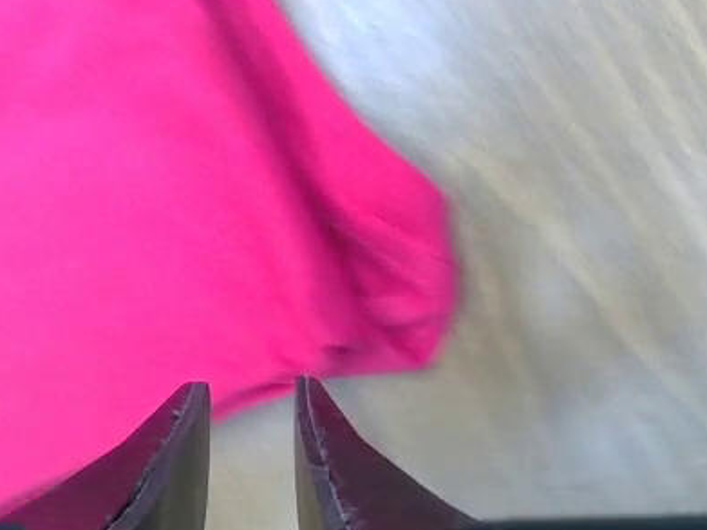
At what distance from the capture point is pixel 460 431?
22.3 cm

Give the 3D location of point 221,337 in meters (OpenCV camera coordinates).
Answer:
(-0.043, 0.023, 0.226)

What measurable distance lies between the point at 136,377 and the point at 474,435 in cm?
11.2

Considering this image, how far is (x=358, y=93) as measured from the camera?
219mm

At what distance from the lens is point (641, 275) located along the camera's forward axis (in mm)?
210

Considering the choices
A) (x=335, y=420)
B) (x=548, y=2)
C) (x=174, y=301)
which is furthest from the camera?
(x=174, y=301)

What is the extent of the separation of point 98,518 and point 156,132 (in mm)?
168

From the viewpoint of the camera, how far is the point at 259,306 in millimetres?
224

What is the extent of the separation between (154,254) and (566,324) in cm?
12.9

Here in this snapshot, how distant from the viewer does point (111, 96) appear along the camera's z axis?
225 mm

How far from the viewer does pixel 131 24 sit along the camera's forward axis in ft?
0.72

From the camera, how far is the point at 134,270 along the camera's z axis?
232mm

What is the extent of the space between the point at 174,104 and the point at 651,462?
0.18 m

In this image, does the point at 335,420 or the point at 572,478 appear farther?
the point at 572,478

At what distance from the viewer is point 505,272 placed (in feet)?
0.71

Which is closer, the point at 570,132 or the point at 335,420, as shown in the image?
the point at 335,420

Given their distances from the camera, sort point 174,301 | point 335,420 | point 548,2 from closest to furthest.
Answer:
1. point 335,420
2. point 548,2
3. point 174,301

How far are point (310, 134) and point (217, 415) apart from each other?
95 mm

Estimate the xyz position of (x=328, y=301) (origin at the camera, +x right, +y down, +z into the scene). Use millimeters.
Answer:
(-8, 11, 216)

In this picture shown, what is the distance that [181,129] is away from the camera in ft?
0.73

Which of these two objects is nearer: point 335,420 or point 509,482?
point 335,420

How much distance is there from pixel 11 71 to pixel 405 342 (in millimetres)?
157

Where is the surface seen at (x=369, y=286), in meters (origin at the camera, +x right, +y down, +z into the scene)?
(0.005, 0.007, 0.219)
